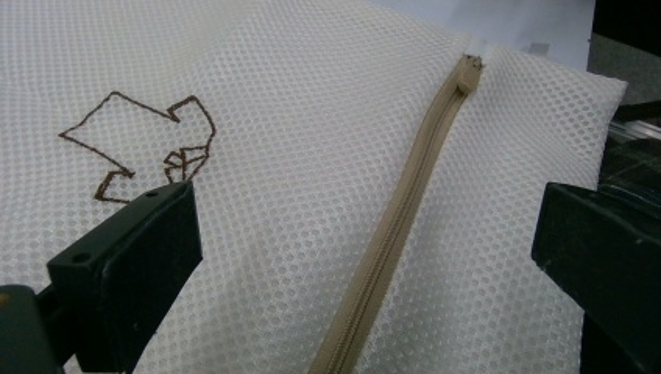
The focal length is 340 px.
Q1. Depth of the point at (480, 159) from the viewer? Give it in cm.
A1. approx. 16.9 cm

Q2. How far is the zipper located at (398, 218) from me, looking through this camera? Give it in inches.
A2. approx. 5.9 in

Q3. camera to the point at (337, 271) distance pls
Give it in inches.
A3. approx. 5.4 in

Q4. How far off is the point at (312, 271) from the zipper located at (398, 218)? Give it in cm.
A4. approx. 4.4 cm

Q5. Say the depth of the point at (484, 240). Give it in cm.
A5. approx. 14.9 cm

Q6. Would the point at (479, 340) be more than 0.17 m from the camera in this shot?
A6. no

